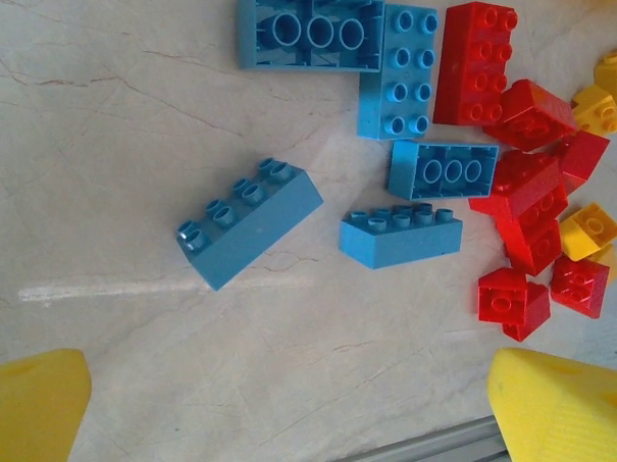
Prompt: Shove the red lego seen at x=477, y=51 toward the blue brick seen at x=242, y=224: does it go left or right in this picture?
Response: left

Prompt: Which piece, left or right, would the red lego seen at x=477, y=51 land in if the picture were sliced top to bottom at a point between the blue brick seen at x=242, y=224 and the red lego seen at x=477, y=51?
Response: right

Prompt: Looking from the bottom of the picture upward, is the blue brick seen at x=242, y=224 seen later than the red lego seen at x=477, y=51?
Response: no

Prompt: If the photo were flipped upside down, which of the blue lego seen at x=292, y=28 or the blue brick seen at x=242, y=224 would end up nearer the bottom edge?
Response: the blue lego

